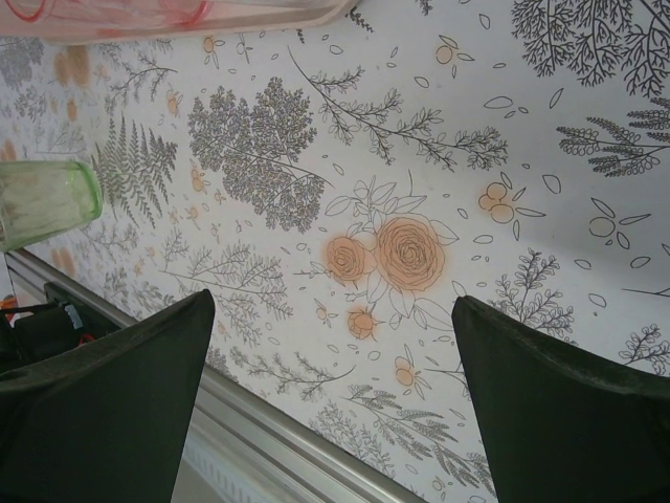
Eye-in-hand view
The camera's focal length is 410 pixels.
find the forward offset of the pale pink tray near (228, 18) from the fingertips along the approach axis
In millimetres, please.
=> 173
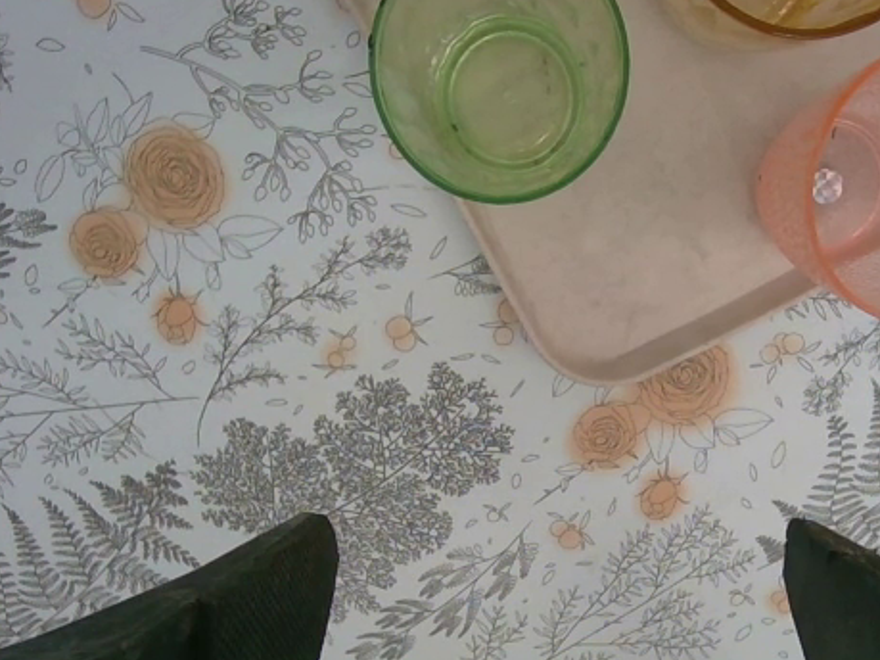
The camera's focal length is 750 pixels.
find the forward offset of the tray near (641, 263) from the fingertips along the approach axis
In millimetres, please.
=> 169
